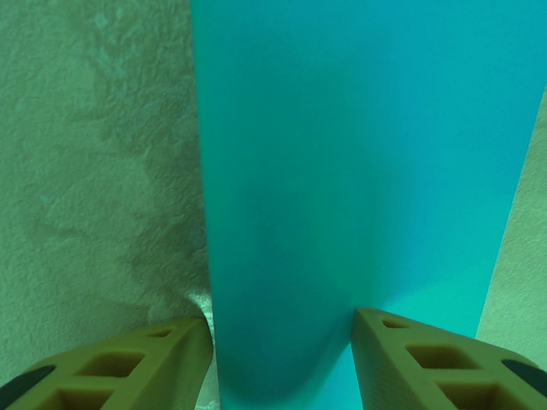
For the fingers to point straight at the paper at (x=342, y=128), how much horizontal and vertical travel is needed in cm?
1.5 cm right, then 5.4 cm up

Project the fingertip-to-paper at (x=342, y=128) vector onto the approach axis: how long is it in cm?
0.6 cm

